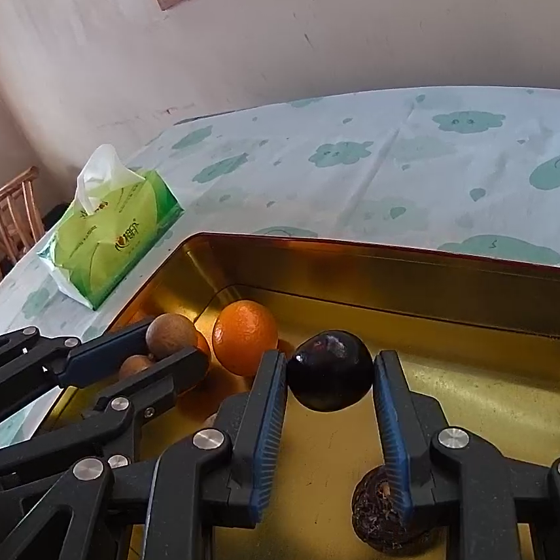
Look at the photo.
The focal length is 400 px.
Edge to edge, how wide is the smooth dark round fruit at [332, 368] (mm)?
~25 mm
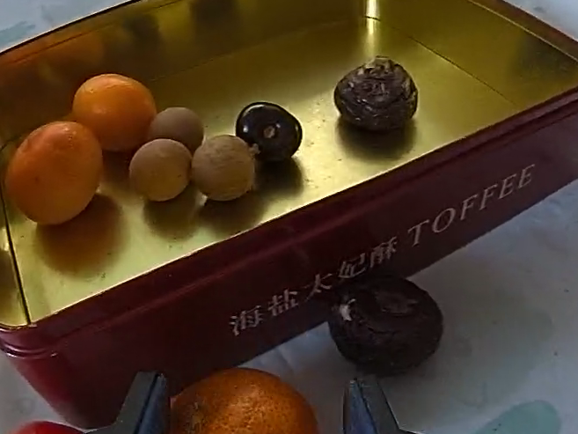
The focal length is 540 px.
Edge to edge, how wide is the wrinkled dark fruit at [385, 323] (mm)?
~32 mm
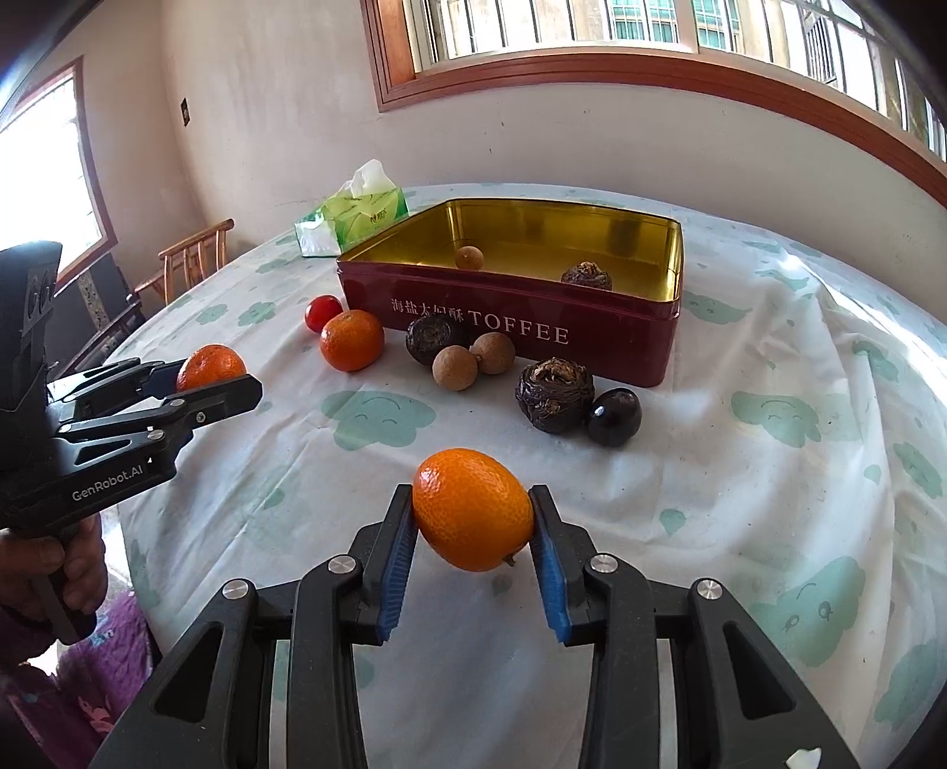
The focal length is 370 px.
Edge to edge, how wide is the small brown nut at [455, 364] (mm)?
~23 mm
